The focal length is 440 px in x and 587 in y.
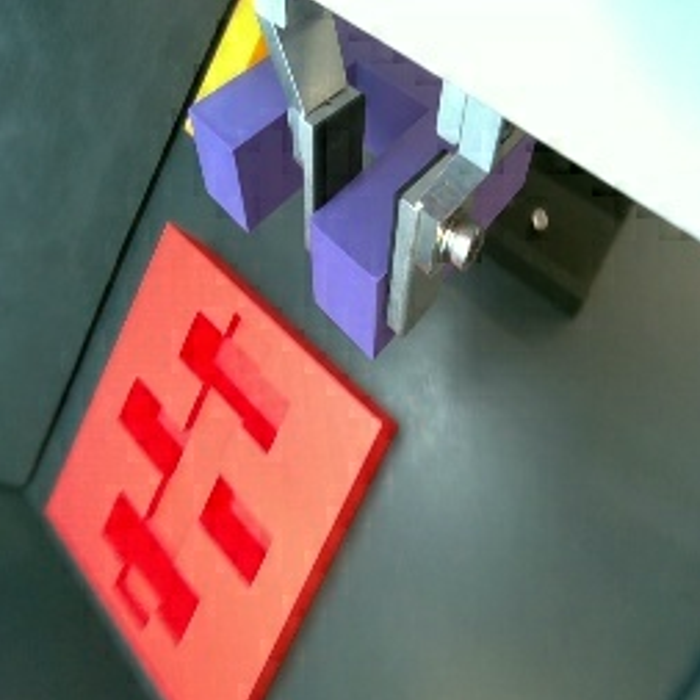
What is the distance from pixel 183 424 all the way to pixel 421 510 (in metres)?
0.196

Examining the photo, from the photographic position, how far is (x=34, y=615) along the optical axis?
39.5 centimetres

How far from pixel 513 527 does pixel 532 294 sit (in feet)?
0.417

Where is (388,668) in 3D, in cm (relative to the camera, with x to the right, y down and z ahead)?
(3.0, 18.3, 32.9)

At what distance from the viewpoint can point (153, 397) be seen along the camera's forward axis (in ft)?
1.303

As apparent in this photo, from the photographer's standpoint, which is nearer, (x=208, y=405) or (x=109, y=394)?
(x=208, y=405)

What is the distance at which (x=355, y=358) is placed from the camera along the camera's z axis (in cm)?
36.1

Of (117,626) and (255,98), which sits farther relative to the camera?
(117,626)

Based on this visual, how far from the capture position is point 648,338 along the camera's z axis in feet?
0.966

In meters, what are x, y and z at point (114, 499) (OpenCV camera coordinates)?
(-0.202, 0.096, 0.364)

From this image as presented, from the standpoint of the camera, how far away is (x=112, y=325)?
45.4cm

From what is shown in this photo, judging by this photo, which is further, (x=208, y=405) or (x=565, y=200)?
(x=208, y=405)

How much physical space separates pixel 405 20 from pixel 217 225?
1.212 feet

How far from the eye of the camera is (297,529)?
0.307m

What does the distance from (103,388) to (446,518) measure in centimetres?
30.4

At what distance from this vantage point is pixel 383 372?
35.2cm

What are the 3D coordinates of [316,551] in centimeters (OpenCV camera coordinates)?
(-2.3, 10.6, 30.1)

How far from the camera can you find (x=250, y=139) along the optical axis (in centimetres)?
17.0

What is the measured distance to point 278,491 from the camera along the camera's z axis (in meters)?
0.315

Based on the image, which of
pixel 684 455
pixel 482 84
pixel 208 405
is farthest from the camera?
pixel 208 405

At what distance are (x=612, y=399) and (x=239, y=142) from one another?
272mm

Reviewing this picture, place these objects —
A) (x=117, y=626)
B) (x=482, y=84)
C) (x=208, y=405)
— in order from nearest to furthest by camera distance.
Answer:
(x=482, y=84)
(x=208, y=405)
(x=117, y=626)

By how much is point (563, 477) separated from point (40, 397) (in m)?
0.504
